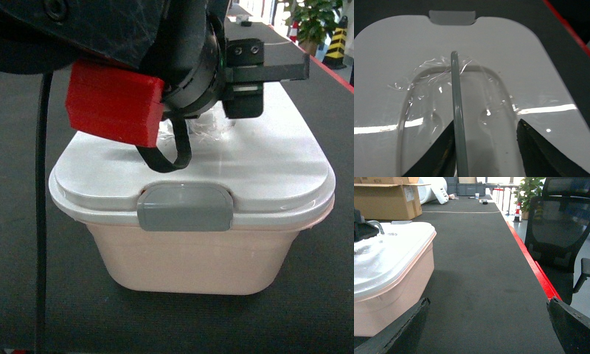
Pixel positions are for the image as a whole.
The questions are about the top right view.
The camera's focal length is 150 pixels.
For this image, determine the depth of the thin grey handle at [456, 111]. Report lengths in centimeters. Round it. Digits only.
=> 8
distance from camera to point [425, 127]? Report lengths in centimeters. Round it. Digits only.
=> 12
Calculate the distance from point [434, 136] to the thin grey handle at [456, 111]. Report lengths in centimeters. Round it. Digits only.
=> 5
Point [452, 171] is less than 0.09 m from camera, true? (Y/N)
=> Y
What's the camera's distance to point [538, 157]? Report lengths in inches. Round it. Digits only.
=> 3
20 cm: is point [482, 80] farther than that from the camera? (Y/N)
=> N
